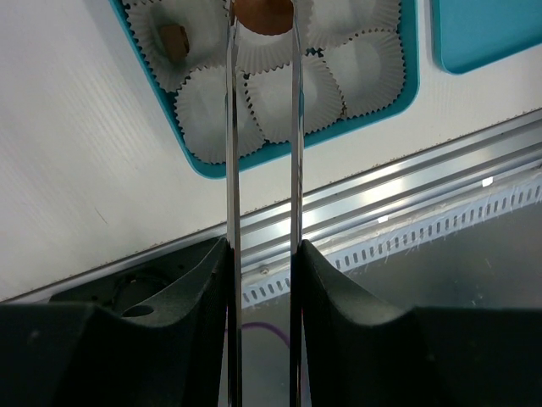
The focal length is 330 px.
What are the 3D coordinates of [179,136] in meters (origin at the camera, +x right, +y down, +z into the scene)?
(-0.068, -0.051, 0.245)

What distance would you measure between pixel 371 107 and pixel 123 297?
0.967 feet

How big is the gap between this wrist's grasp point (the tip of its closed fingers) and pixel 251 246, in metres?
0.224

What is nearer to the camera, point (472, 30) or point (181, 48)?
point (181, 48)

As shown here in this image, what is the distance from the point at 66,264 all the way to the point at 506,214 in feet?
1.710

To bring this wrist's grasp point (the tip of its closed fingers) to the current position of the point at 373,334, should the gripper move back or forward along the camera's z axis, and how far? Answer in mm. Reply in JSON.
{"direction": "back", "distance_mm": 104}

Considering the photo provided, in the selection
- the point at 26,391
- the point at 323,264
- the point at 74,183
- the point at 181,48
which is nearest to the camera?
the point at 26,391

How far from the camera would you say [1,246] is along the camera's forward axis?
1.032ft

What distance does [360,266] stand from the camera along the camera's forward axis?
0.420 metres

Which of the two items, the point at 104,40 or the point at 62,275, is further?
the point at 62,275

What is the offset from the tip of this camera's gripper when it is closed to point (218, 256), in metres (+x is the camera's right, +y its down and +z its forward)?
(-0.015, 0.000, -0.032)

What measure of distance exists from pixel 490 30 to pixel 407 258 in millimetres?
263

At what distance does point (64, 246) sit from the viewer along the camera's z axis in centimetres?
32.8

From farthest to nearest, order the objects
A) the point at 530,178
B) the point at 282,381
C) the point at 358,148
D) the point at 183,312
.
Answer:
the point at 282,381, the point at 530,178, the point at 358,148, the point at 183,312

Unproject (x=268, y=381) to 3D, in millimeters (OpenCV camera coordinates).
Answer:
(-6, 273, 515)

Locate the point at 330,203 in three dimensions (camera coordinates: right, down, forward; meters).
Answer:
(0.064, -0.002, 0.361)

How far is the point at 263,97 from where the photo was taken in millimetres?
261

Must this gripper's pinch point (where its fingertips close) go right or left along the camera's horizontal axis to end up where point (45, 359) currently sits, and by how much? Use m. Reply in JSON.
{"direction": "left", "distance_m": 0.018}

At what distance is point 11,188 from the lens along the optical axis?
28.7 cm

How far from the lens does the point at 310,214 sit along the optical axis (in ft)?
1.192

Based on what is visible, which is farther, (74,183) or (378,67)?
(74,183)

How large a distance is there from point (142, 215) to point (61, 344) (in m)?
0.313

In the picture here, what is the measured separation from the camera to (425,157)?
0.353 m

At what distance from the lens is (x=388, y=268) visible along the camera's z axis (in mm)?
432

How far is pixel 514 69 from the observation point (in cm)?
31.9

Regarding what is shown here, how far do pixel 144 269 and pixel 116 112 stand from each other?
167 millimetres

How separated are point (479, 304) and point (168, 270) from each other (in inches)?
18.54
